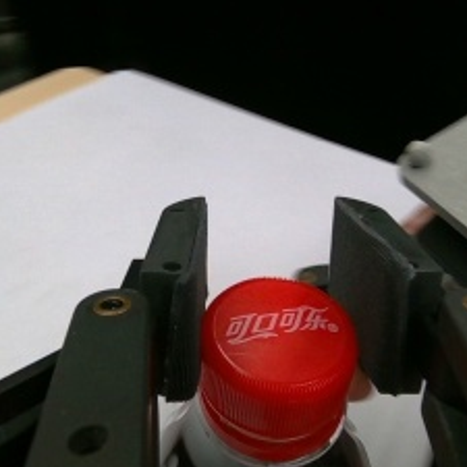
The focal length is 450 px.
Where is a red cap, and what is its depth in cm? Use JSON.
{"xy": [279, 345], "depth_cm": 9.2}
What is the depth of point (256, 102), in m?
1.080
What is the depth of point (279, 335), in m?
0.094
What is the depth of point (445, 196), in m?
0.098
